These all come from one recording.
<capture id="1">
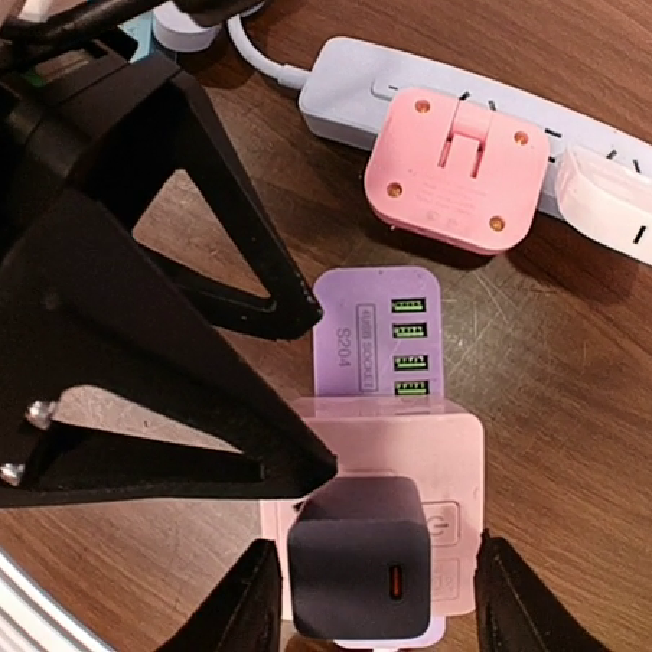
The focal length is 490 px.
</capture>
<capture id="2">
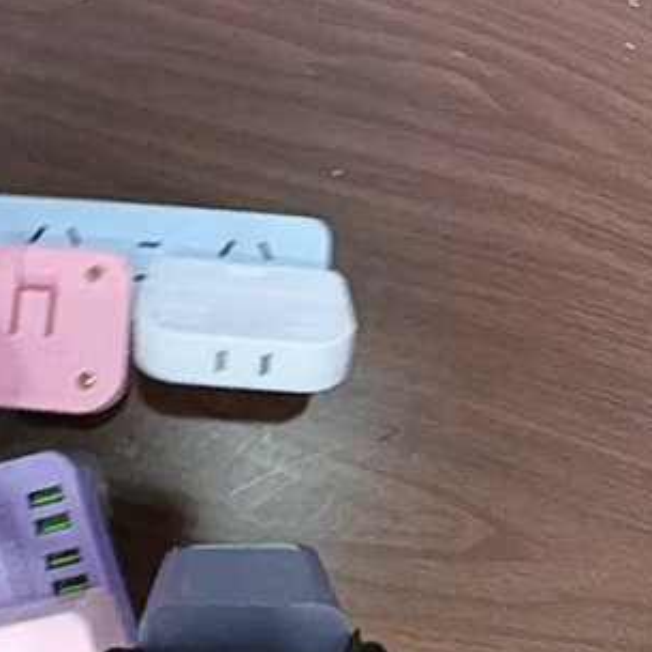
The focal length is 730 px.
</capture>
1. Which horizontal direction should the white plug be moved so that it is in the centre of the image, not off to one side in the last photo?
right
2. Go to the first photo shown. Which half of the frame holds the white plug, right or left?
right
